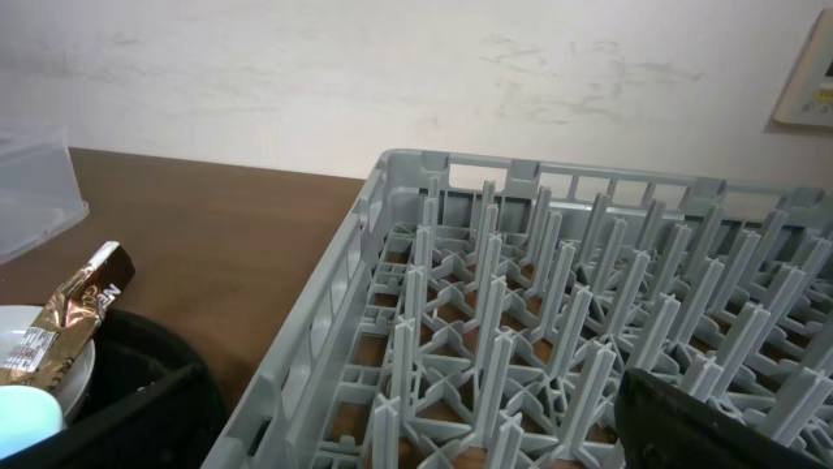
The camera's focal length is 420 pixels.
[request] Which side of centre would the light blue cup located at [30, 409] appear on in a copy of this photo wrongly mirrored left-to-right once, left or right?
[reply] Right
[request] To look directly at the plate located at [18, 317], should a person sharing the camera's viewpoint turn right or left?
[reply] Left
